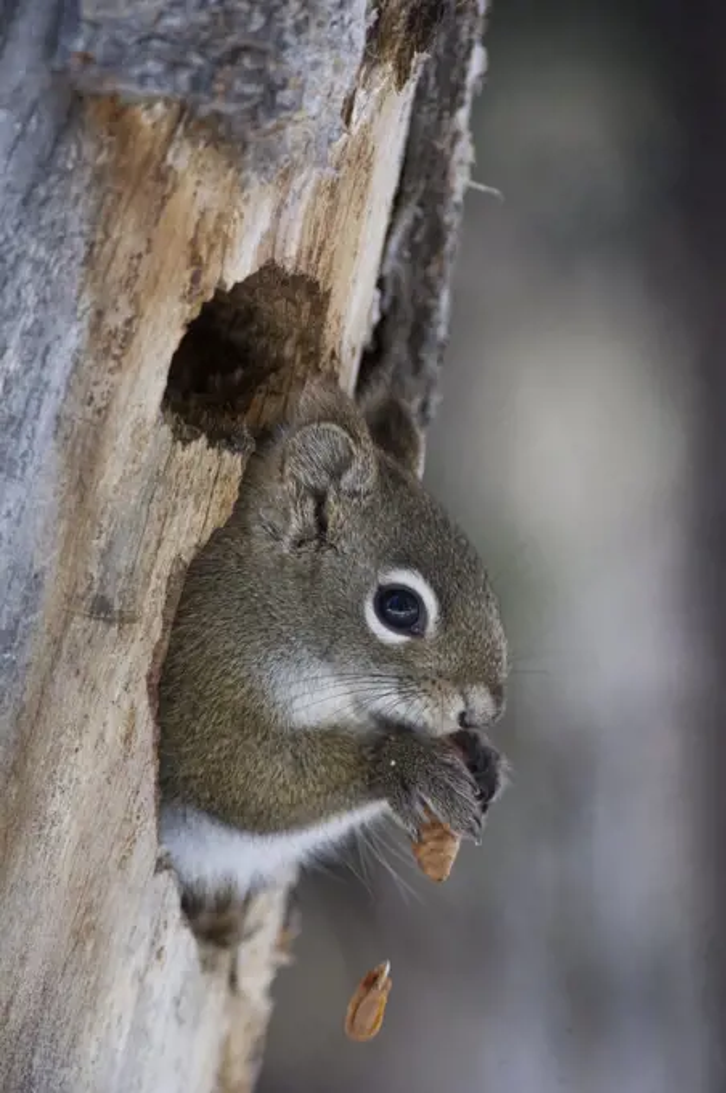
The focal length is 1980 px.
The z-distance from the camera to the hole in tree trunk at <244, 354> is 28 cm.
